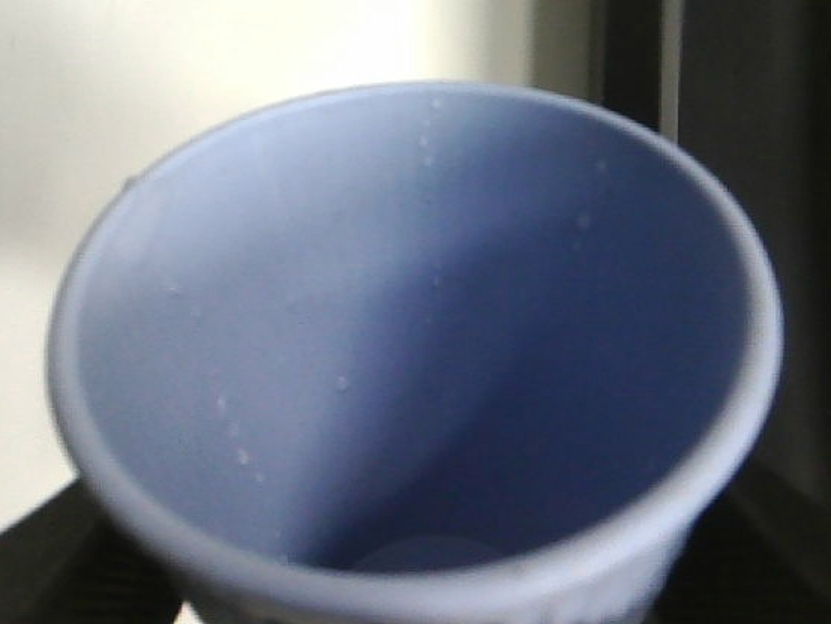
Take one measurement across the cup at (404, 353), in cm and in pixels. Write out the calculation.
Real size ≈ 8.3 cm
Opposite edges: (47, 353), (780, 353)
Apparent size = 780 − 47 = 733 px
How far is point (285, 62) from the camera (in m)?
0.369
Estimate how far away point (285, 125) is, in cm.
12.4
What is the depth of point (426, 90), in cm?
13.3
